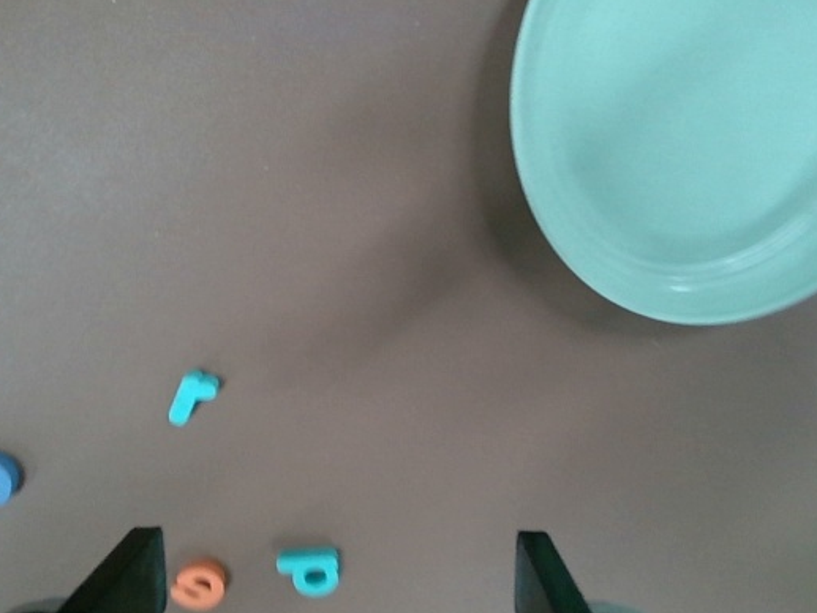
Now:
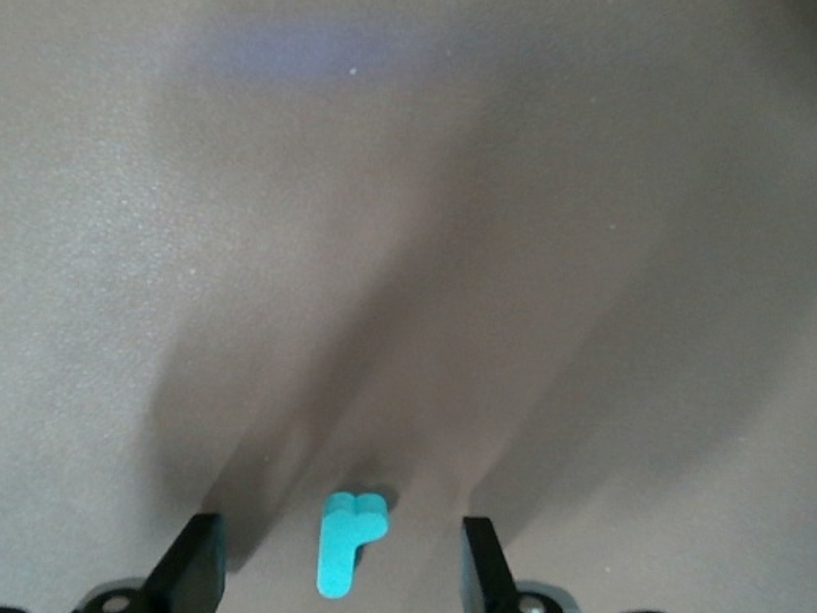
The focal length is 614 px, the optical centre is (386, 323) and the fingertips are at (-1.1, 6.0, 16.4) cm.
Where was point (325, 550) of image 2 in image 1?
[178, 398]
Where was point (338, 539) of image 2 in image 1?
[186, 393]
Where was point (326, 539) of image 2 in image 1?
[180, 392]
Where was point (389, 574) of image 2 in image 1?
[211, 420]
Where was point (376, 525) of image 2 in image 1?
[210, 390]
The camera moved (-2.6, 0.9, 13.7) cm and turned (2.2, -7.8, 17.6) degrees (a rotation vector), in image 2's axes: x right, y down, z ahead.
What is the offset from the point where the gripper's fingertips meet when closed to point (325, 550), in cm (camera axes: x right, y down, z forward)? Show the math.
Match in image 1: (178, 398)
Lens distortion: small
Corrected for the turn = (178, 398) rotated by (-2.2, 7.8, -17.6) degrees = (300, 464)
Disparity in y = 464 − 550 = -86 px
Pixels from centre = 464 − 323 = 141 px
Depth = (focal length × move down − pixels from centre × move ahead) / disparity = (614 × 0.9 − 141 × 13.7) / (-86) = (552.6 − 1931.7) / (-86) = -1379.1 / (-86) = 16.0 cm
Right of the camera = (x − centre x) × depth / focal length = (325 − 386) × 16.0 / 614 = -1.6 cm
Down from the camera = (y − centre y) × depth / focal length = (550 − 323) × 16.0 / 614 = 5.9 cm
From the fingertips = (right, down, depth) − fingertips = (-1.6, 5.9, 16.0) − (-1.1, 6.0, 16.4) = (-0.5, -0.1, -0.4) cm
Between the fingers? yes
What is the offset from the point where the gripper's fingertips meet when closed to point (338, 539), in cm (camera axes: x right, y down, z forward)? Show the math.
Match in image 1: (186, 393)
Lens distortion: small
Corrected for the turn = (186, 393) rotated by (-2.2, 7.8, -17.6) degrees = (306, 458)
Disparity in y = 458 − 539 = -81 px
Pixels from centre = 458 − 323 = 135 px
Depth = (focal length × move down − pixels from centre × move ahead) / disparity = (614 × 0.9 − 135 × 13.7) / (-81) = (552.6 − 1849.5) / (-81) = -1296.9 / (-81) = 16.0 cm
Right of the camera = (x − centre x) × depth / focal length = (338 − 386) × 16.0 / 614 = -1.3 cm
Down from the camera = (y − centre y) × depth / focal length = (539 − 323) × 16.0 / 614 = 5.6 cm
From the fingertips = (right, down, depth) − fingertips = (-1.3, 5.6, 16.0) − (-1.1, 6.0, 16.4) = (-0.2, -0.4, -0.4) cm
Between the fingers? yes
